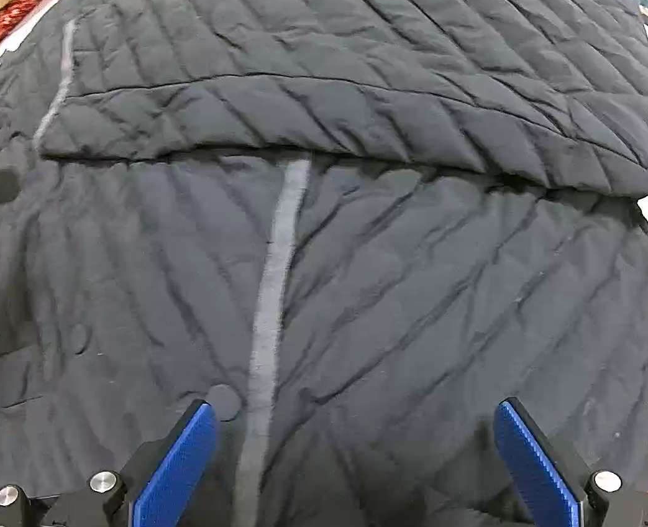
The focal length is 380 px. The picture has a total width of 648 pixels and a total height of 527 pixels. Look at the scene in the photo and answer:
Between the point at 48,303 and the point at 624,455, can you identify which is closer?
the point at 624,455

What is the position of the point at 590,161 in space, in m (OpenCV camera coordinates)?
(0.147, -0.061, 0.172)

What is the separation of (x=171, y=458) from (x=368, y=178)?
0.544 feet

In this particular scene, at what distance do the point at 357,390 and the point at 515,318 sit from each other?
0.09 m

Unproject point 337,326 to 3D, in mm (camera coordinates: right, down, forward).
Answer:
(6, 31, 185)

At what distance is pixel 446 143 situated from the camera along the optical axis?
0.19 m

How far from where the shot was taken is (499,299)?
6.93 inches

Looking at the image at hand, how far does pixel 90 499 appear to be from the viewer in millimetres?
64

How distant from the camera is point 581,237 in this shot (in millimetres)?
177

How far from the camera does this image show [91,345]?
18.9 cm

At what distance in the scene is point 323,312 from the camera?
0.614 ft

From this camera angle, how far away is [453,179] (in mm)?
198

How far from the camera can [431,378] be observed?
0.17 meters

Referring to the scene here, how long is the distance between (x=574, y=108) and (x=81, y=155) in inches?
12.96

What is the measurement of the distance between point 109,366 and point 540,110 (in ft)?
0.92

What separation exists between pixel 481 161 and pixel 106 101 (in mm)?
259

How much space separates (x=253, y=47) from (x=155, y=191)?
108 mm

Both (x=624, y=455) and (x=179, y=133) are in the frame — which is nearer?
(x=624, y=455)

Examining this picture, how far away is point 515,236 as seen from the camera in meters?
0.18

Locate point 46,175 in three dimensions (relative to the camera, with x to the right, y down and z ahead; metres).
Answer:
(-0.221, -0.075, 0.241)
